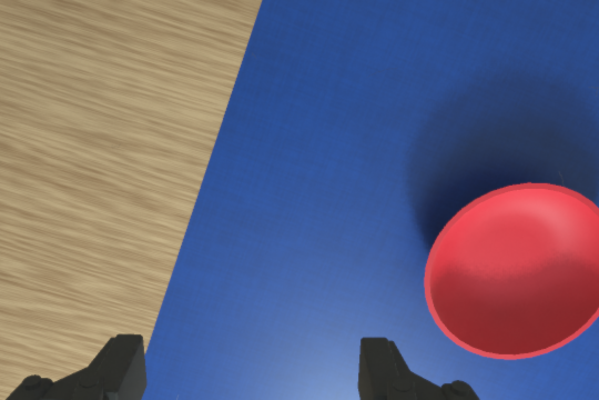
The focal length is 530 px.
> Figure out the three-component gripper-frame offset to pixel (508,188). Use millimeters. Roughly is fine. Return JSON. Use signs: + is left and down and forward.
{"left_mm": -123, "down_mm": -21, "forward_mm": 118}
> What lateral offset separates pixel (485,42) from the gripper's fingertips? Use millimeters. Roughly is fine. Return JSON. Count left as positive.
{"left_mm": -111}
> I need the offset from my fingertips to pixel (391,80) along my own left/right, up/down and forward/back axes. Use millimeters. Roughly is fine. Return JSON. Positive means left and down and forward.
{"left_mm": -65, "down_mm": -71, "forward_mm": 142}
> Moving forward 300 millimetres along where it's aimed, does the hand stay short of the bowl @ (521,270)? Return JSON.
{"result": false}
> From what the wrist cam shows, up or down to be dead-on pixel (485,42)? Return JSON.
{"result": "up"}
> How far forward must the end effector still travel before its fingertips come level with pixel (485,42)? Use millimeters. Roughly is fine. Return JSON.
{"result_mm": 143}
